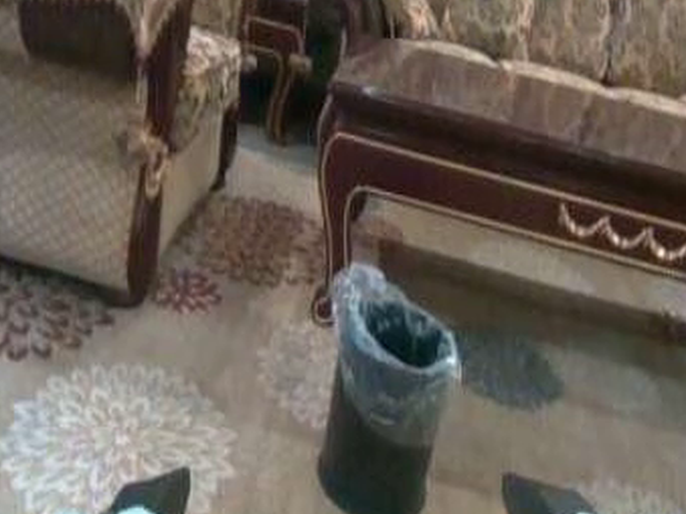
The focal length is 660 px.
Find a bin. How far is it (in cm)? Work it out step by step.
Pixel: (387, 409)
Opposite edges: (332, 391), (447, 401)
Size in pixels = √((447 − 332)² + (401 − 391)²) = 115 px
Actual size ≈ 22.4 cm
Distance from the camera = focal length × actual size ÷ size in pixels = 660 × 22.4 ÷ 115 = 128.6 cm
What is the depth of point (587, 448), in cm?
161.8
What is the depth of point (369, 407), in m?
1.222
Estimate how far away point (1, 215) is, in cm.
164.7
